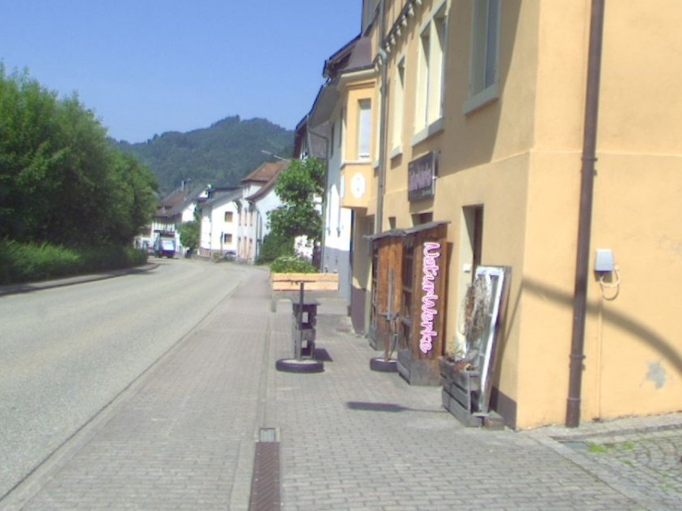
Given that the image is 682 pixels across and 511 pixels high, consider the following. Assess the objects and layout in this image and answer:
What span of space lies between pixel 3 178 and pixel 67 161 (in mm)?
3708

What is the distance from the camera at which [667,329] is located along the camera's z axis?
7.06m

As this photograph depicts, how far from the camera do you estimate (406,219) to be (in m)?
13.4

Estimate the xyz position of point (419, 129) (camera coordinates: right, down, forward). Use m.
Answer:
(1.24, -1.93, 12.72)

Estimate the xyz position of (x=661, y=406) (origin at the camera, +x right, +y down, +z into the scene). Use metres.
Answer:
(2.76, 1.26, 7.06)

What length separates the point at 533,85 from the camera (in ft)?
23.3

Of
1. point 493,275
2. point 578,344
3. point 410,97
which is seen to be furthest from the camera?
point 410,97

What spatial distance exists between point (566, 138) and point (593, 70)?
572 mm

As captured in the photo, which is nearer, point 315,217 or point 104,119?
point 315,217

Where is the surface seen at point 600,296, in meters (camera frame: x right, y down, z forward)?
(2.22, 0.34, 6.99)

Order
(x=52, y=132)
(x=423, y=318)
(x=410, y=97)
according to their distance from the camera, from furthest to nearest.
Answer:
(x=52, y=132) → (x=410, y=97) → (x=423, y=318)

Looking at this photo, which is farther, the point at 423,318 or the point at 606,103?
the point at 423,318

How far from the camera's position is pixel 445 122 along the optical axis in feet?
34.7

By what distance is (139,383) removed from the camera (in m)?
9.82

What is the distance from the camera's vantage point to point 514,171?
7.48 metres

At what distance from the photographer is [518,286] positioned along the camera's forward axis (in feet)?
23.4

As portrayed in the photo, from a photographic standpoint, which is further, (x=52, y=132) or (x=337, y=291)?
(x=52, y=132)

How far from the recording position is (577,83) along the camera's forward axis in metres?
6.94

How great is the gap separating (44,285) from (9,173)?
31.8 feet

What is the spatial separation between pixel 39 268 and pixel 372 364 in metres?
25.2

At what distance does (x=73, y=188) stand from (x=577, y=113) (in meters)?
40.3

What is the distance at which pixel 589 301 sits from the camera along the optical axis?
22.6 ft

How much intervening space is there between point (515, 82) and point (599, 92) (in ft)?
3.56
